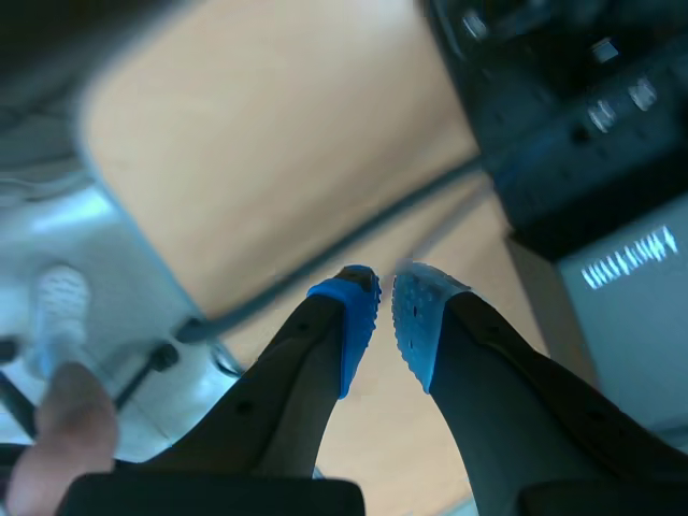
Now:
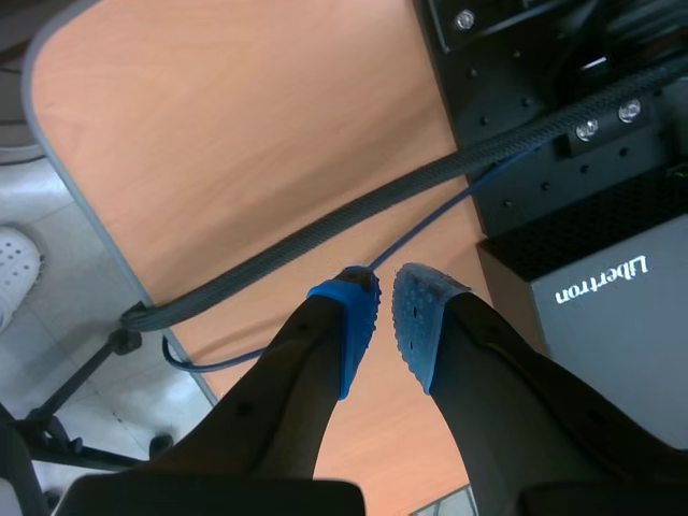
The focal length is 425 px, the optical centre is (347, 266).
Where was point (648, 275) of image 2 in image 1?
[678, 255]
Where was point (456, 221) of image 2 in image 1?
[481, 215]
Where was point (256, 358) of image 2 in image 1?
hidden
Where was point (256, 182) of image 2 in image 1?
[290, 195]
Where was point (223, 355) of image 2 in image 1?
hidden
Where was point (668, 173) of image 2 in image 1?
out of view
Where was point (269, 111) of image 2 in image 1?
[297, 128]
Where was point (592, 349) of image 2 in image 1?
[627, 328]
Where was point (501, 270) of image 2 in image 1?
[529, 259]
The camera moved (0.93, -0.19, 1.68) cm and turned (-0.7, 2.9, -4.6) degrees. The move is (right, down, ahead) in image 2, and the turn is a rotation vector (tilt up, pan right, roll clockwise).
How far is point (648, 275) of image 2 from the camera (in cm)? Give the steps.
Same point in image 1: (678, 255)
Lens distortion: small
Without the rotation = (678, 255) rotated by (0.7, -2.9, 4.6) degrees = (645, 275)
Parallax in x = 645 - 648 = -3 px, too small to triangulate
Depth by eye ~ 26.1 cm
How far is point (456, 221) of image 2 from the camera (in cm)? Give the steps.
Same point in image 1: (481, 215)
Lens distortion: small
Without the rotation = (481, 215) rotated by (0.7, -2.9, 4.6) degrees = (462, 220)
Parallax in x = 462 - 456 = 6 px, too small to triangulate
Depth by eye ~ 31.6 cm
